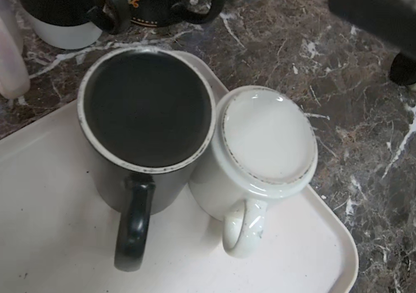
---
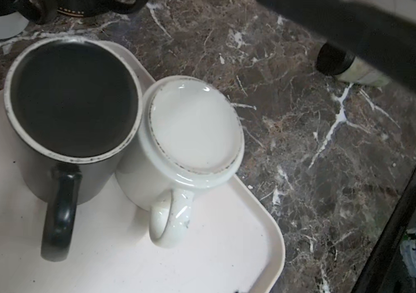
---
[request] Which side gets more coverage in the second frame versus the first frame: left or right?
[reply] right
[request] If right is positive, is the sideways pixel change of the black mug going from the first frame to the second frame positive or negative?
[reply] negative
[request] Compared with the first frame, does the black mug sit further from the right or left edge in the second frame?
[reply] right
